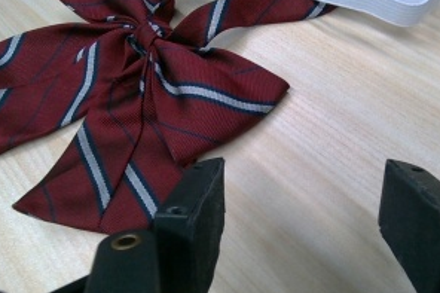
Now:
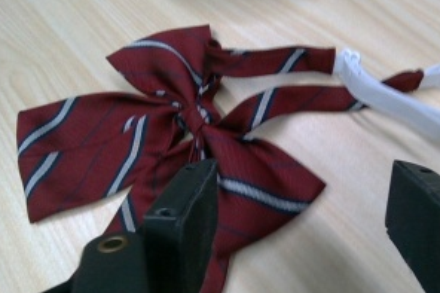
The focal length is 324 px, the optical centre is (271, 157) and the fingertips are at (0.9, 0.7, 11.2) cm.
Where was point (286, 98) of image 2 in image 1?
[241, 7]
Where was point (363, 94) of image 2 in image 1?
out of view
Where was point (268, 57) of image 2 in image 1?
out of view
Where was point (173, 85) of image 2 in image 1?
[122, 8]
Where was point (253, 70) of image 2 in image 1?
out of view
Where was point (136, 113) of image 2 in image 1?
[86, 42]
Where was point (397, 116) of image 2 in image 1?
[357, 9]
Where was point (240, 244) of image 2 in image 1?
[204, 148]
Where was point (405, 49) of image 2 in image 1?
out of view
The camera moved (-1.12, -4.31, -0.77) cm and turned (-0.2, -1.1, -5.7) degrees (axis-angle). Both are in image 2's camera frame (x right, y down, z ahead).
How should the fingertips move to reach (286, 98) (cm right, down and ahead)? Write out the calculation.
Same point in image 1: (241, 7)
Lens distortion: small
With the camera's turn undone = (241, 7) rotated by (0.2, 1.1, 5.7) degrees = (262, 4)
Parallax in y = 4 - 98 = -94 px
Pixels from centre = 4 - 157 = -153 px
Depth = (focal length * move down - pixels from centre * move ahead) / parallax = (324 * (-4.31) - (-153) * (-0.77)) / (-94) = (-1396.44 - 117.81) / (-94) = -1514.25 / (-94) = 16.1 cm
Right of the camera = (x - centre x) * depth / focal length = (286 - 271) * 16.1 / 324 = 0.7 cm
Down from the camera = (y - centre y) * depth / focal length = (98 - 157) * 16.1 / 324 = -2.9 cm
Offset = (right, down, depth) - fingertips = (0.7, -2.9, 16.1) - (0.9, 0.7, 11.2) = (-0.2, -3.6, 4.9) cm
Between the fingers? no
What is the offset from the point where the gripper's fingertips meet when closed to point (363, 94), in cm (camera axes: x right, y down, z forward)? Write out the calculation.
Same point in image 1: out of view, so can't triangulate
Depth by eye ≈ 15.4 cm
Right of the camera = (x - centre x) * depth / focal length = (363 - 271) * 15.4 / 324 = 4.4 cm
Down from the camera = (y - centre y) * depth / focal length = (94 - 157) * 15.4 / 324 = -3.0 cm
Offset = (right, down, depth) - fingertips = (4.4, -3.0, 15.4) - (0.9, 0.7, 11.2) = (3.5, -3.7, 4.2) cm
Between the fingers? no
